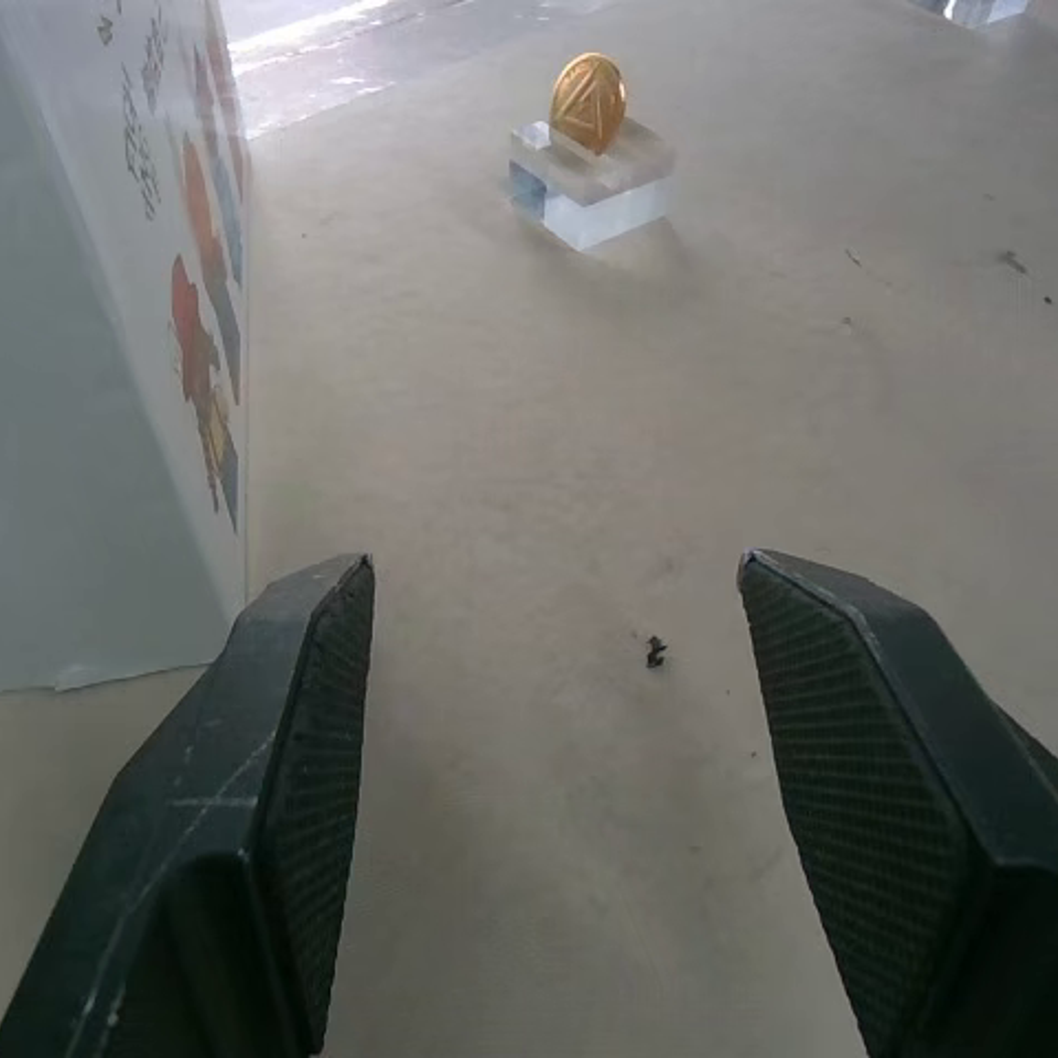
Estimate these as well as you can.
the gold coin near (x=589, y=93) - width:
0.02 meters
